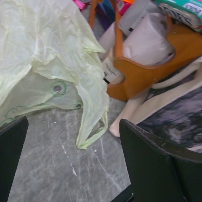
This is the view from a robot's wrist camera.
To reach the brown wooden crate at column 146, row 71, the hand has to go right.
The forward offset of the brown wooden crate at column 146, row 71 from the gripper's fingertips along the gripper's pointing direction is 270 mm.
